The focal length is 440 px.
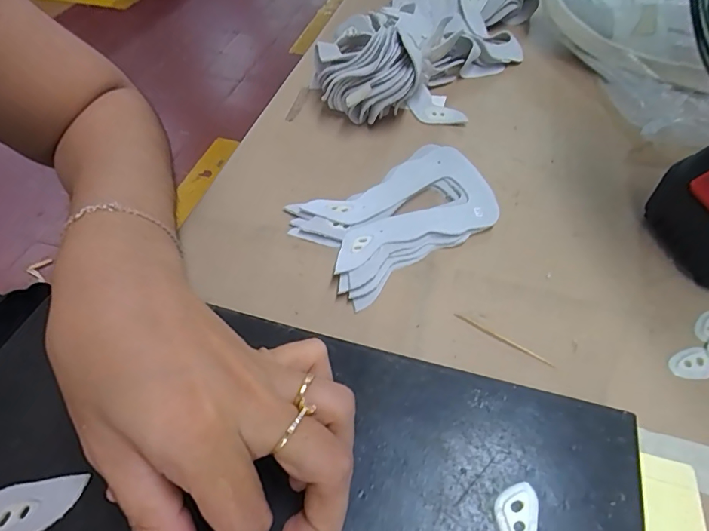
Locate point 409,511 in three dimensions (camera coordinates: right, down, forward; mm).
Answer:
(22, 100, 179)

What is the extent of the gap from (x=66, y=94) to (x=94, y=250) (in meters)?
0.139

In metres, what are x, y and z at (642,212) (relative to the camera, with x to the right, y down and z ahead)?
(0.206, -0.038, 0.312)

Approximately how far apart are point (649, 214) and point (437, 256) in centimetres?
15.5

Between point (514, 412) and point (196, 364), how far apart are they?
0.143 metres

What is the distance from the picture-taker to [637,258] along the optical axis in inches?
11.48

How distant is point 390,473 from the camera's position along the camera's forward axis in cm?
18.7

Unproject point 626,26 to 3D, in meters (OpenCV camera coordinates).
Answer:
(0.246, -0.217, 0.396)

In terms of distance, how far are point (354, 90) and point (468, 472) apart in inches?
11.05

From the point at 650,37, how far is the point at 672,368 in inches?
11.72

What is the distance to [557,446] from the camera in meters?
0.193

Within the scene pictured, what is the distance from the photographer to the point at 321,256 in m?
0.290

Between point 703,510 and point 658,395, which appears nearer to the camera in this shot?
point 703,510

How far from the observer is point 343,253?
27.4cm

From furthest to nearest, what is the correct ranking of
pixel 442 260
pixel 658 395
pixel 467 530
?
1. pixel 442 260
2. pixel 658 395
3. pixel 467 530

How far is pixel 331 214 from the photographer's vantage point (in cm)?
29.6

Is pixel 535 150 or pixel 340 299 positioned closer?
pixel 340 299

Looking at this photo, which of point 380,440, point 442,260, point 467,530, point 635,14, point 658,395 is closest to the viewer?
point 467,530

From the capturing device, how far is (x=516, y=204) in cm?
32.2

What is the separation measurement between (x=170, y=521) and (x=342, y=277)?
15.2cm

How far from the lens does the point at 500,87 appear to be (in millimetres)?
431

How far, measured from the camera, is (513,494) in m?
0.179
